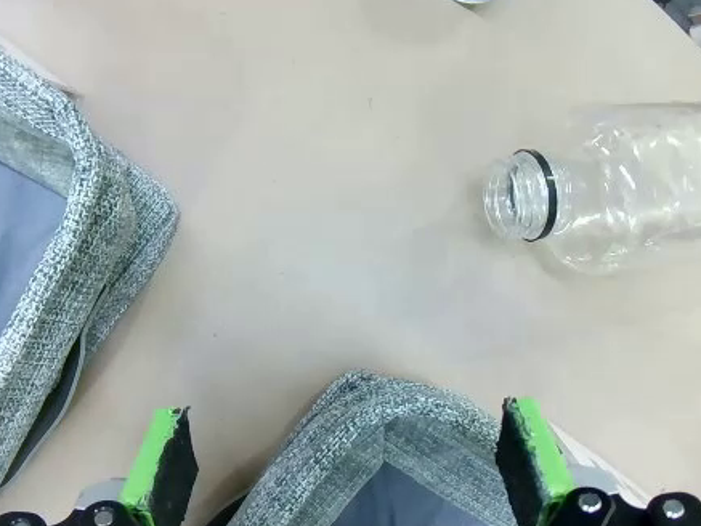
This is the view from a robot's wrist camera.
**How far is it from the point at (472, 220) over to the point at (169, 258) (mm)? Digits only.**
150

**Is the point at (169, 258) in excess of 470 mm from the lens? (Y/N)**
N

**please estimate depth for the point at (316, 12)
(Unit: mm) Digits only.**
288

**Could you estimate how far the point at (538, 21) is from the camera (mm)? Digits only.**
313

